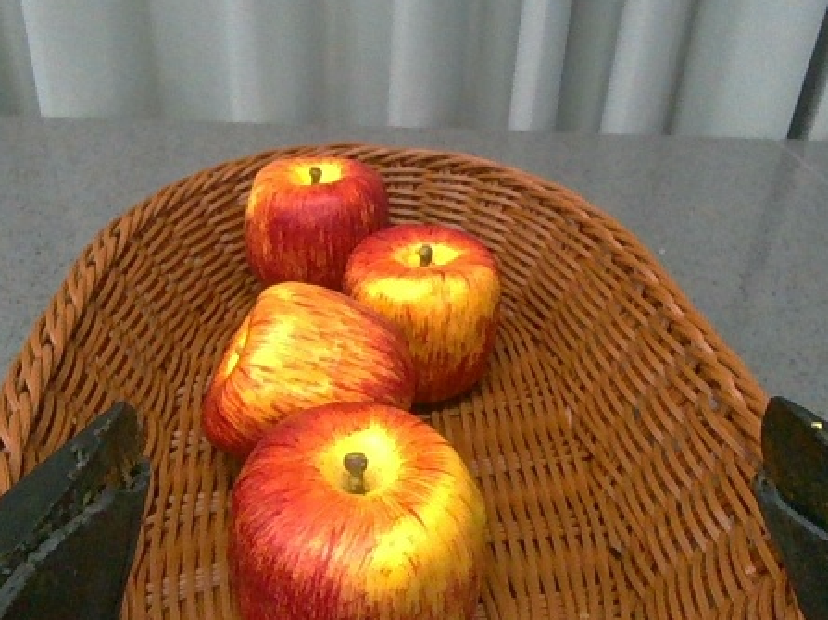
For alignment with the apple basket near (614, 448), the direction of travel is right.
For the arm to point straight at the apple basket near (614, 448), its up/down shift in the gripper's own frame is 5 inches down.
